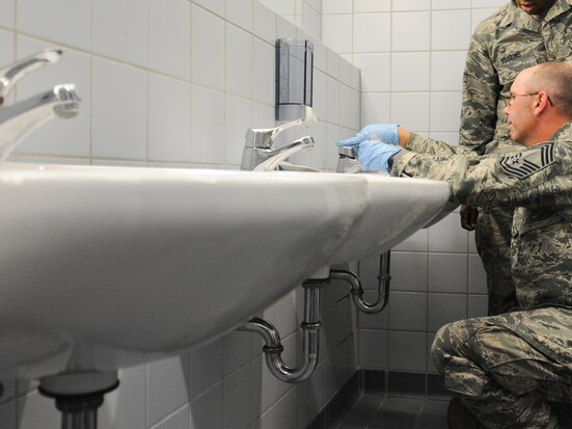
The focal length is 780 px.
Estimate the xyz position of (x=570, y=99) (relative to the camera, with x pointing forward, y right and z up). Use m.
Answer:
(1.94, 0.72, 0.29)

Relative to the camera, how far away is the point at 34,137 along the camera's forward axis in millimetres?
1025

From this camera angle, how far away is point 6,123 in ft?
1.72

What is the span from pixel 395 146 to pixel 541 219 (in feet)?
1.35

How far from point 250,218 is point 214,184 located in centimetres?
4

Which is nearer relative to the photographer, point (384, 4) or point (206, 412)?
point (206, 412)

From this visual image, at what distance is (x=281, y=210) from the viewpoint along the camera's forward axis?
574mm

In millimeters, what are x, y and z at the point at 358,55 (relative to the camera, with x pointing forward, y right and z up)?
(2938, 275, 600)

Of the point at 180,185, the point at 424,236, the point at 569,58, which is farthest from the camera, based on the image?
the point at 424,236

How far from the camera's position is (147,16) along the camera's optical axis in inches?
51.1

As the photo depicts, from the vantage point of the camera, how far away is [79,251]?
0.46 meters

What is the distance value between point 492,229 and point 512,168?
0.76 metres

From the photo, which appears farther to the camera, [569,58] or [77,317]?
[569,58]

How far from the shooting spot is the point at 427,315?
2.89 m

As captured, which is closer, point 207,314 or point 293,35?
point 207,314

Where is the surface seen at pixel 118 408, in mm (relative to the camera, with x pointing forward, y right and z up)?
(1230, -257, -300)

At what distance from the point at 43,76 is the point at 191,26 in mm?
460

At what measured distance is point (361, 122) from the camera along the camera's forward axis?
2.94 m

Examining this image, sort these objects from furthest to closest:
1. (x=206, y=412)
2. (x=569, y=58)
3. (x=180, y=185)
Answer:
1. (x=569, y=58)
2. (x=206, y=412)
3. (x=180, y=185)

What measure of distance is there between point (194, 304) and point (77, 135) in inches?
23.5

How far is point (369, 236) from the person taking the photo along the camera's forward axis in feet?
3.56

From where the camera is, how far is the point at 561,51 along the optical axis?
245cm

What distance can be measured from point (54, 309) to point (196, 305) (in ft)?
0.40
